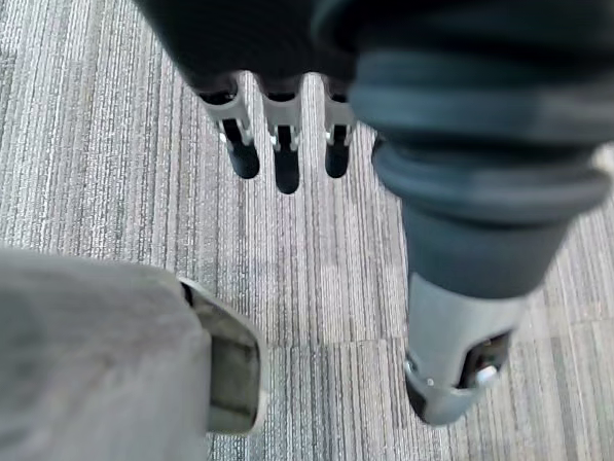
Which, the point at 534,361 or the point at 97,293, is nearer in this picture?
the point at 97,293

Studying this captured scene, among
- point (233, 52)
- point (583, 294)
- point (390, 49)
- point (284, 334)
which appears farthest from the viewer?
point (583, 294)

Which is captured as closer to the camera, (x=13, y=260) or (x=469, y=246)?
(x=469, y=246)

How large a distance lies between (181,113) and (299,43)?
389 mm

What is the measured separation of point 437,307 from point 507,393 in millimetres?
545

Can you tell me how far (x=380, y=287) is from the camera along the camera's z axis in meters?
0.429

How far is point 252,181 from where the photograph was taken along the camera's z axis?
409mm

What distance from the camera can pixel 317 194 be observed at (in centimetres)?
43.5

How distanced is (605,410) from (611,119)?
0.771 meters

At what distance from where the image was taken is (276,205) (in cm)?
41.1

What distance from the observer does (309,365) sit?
37.5cm

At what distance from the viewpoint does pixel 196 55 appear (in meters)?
0.073

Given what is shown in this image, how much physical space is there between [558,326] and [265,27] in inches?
26.96

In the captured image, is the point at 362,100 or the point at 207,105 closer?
the point at 362,100

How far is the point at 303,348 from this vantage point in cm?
37.8

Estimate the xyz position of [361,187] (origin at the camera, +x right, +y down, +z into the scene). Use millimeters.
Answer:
(82, -64, 462)

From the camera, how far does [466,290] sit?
0.179 feet

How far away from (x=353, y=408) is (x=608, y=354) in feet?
1.791

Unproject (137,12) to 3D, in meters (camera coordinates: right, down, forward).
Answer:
(-0.216, -0.278, 0.415)

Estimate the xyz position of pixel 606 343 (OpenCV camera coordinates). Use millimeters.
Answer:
(574, 216, 561)

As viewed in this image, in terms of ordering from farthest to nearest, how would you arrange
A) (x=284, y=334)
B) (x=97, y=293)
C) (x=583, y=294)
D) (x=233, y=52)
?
(x=583, y=294) > (x=284, y=334) > (x=97, y=293) > (x=233, y=52)

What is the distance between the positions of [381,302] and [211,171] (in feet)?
0.929

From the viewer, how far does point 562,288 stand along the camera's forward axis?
0.551 meters
